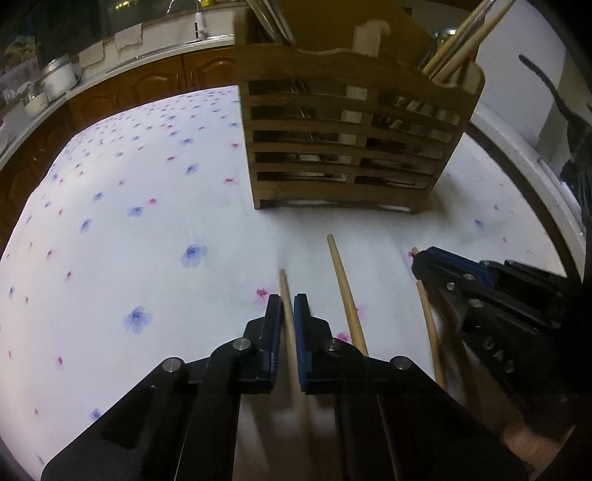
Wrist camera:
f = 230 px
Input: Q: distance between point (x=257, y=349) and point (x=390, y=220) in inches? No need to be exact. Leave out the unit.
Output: 6
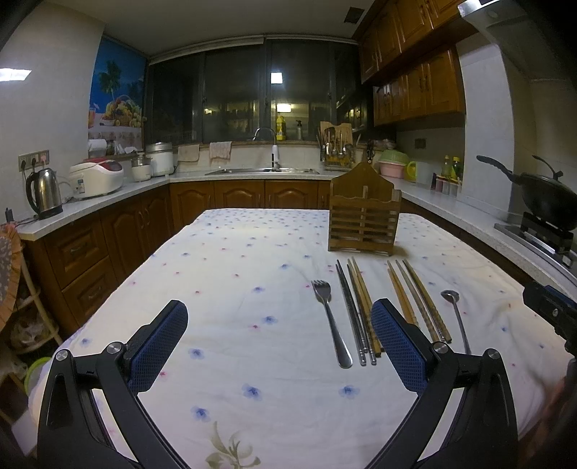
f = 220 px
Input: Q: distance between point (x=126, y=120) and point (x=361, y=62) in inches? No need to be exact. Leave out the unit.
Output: 91
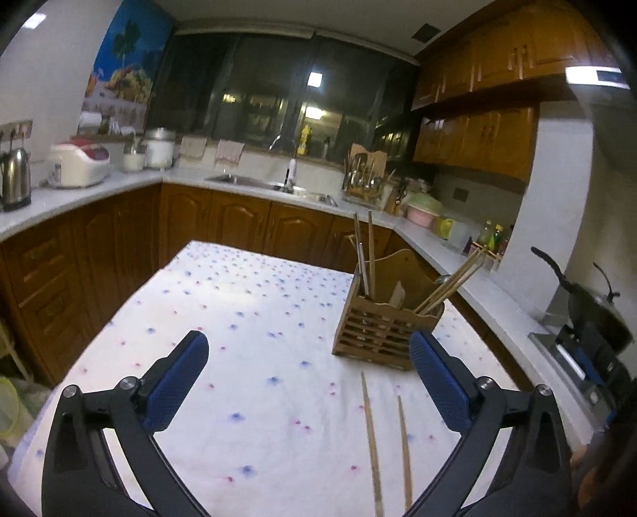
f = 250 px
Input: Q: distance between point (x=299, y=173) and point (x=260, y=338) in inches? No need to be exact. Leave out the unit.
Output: 61
